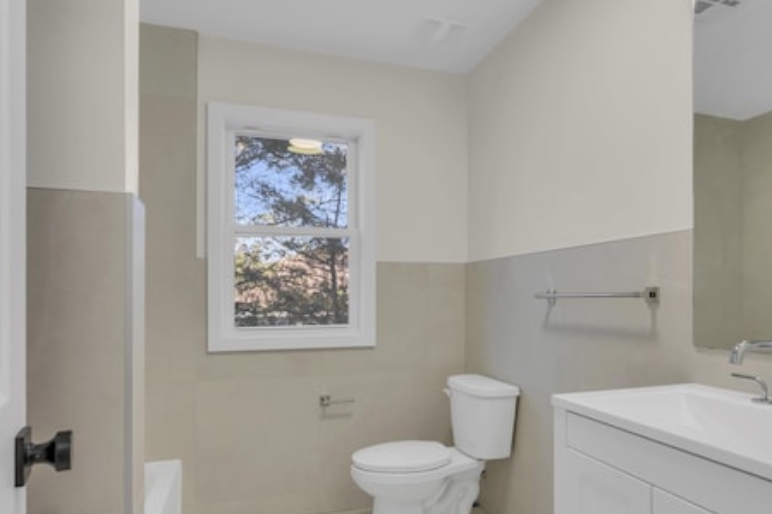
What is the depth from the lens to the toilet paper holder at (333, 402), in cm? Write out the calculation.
Edges: (318, 403), (355, 400)
Physical size across the line of sight ≈ 19.4 cm
Size in the image = √((355 - 318)² + (403 - 400)²) = 37 px
Focal length ≈ 520 px
Depth = focal length · physical size / size in the image = 520 · 19.4 / 37 = 272.6 cm
